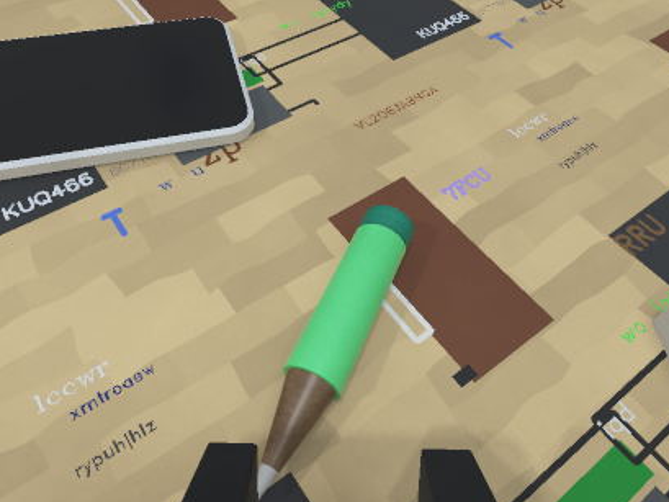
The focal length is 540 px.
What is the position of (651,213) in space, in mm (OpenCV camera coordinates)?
(117, -14, 202)

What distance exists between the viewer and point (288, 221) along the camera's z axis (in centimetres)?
18.9

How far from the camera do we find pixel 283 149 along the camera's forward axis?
0.682ft

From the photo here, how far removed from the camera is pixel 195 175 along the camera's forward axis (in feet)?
0.648

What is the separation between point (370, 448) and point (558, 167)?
0.133 meters

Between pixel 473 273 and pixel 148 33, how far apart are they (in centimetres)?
17.1

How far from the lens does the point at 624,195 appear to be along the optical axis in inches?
8.13

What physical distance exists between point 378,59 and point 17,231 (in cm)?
16.4

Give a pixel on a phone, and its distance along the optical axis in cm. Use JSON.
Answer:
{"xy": [64, 102], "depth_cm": 20.3}

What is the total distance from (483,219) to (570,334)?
0.048m

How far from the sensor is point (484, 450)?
15.0 cm

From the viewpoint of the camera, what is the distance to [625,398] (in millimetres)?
162

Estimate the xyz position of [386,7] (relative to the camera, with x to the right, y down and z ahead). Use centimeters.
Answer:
(2.6, -12.2, 26.7)

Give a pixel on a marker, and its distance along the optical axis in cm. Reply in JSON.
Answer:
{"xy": [336, 334], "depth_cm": 14.7}

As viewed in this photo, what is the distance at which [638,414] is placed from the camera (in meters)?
0.159

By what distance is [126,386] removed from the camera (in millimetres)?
152
